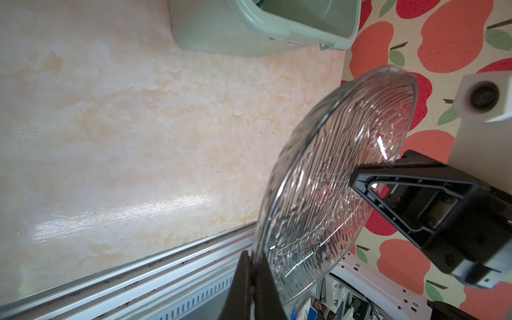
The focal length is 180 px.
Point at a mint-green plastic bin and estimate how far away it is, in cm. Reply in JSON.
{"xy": [228, 27], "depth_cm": 20.0}
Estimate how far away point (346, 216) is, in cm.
18.2
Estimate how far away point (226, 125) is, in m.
0.377
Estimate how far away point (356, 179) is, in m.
0.153
